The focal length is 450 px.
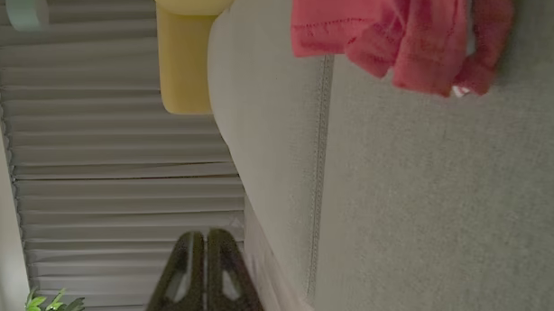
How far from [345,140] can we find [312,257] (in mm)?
315

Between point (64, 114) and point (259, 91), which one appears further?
point (64, 114)

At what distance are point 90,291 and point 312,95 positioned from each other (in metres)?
3.899

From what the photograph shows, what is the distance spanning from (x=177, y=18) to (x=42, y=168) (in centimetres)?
186.5

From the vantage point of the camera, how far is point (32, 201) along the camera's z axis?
355.3 centimetres

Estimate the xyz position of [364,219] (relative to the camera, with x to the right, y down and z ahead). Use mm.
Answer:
(56, 42, 299)

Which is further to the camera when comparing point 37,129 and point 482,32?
point 37,129

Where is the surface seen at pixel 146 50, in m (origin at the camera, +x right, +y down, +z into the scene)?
(-1.020, -0.828, 3.486)

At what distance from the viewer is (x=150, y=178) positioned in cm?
369.5

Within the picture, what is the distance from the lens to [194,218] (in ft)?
12.516

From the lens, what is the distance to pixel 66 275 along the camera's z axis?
3.737m

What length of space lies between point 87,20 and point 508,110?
12.059 feet

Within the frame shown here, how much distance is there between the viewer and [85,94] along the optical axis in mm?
3455

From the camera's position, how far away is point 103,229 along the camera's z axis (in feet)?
12.186

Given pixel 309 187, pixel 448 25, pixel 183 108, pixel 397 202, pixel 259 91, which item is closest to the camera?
pixel 448 25

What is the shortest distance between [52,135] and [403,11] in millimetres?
3799

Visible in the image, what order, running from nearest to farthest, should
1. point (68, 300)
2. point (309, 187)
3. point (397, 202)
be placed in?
point (397, 202)
point (309, 187)
point (68, 300)

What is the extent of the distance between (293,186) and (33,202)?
3.617 meters

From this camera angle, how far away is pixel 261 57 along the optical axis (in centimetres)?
78.8

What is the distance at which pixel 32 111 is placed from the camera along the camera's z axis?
340.7cm

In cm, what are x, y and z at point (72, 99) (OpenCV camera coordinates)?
(-163.6, -46.2, 344.6)

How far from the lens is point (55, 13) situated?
3.307 m

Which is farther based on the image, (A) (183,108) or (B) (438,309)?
(A) (183,108)
